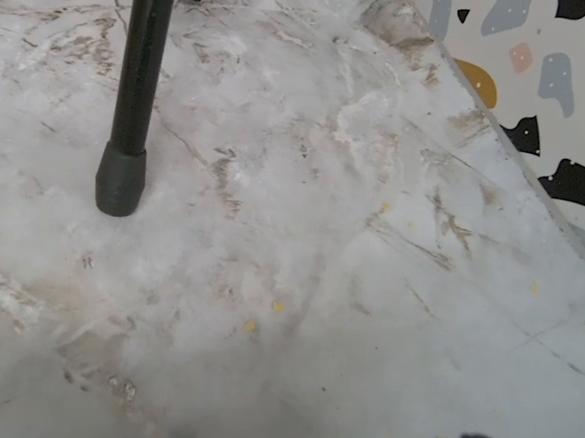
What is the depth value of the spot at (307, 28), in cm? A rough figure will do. 30
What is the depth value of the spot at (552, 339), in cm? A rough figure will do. 22
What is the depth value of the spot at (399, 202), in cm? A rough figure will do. 24
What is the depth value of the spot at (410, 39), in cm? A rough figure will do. 33
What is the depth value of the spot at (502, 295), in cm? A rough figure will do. 23
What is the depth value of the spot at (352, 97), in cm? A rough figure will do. 27
